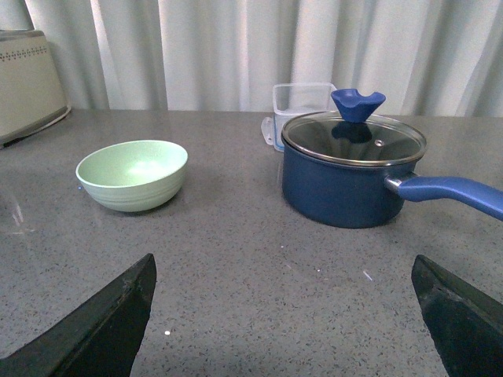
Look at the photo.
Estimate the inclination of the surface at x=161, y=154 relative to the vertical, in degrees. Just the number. 18
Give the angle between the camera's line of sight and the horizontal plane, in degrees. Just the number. 30
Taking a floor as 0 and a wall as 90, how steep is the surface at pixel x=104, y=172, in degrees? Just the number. 63
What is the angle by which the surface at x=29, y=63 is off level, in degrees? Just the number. 89
